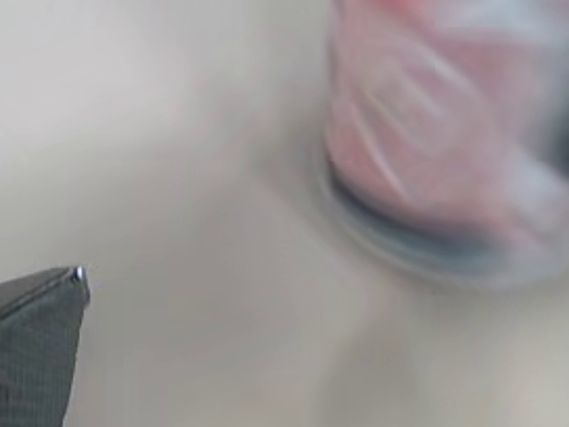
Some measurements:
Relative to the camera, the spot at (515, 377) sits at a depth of 6.0in.
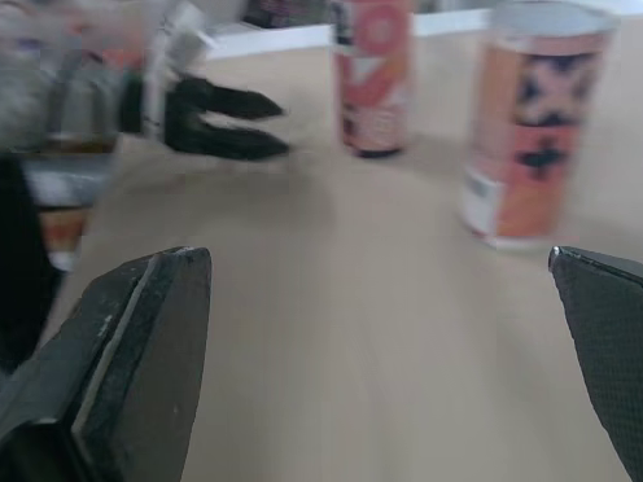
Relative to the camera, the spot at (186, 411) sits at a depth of 3.1in.
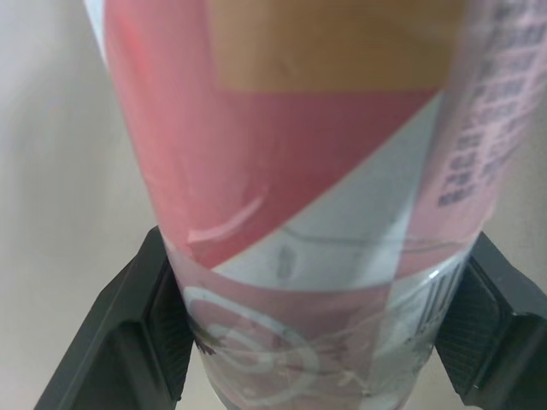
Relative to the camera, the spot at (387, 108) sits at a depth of 1.7in.
